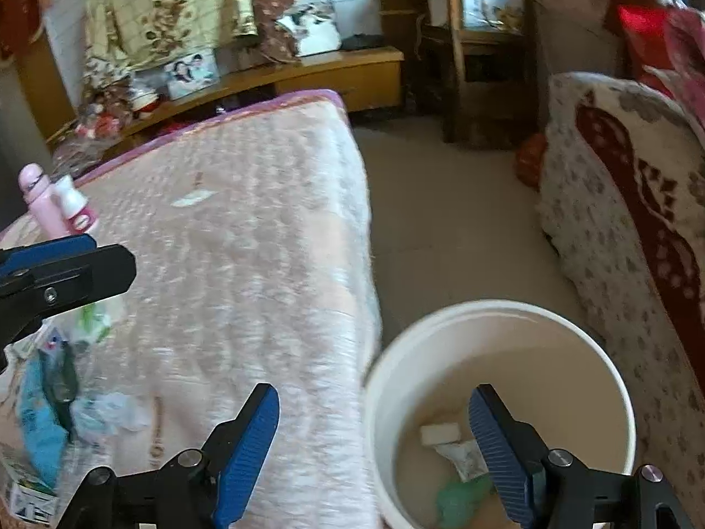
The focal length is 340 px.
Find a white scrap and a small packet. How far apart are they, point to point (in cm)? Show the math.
White scrap: pixel (440, 433), depth ≈ 44.4 cm
Small packet: pixel (468, 458), depth ≈ 42.9 cm
Gap in the image plane ≈ 5.3 cm
Depth gap = 44.4 − 42.9 = 1.5 cm
Distance = √(gap in the image plane² + depth gap²) = √(5.3² + 1.5²) = 5.5 cm
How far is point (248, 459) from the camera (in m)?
0.086
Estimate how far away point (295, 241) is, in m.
0.308
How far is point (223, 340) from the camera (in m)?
0.246
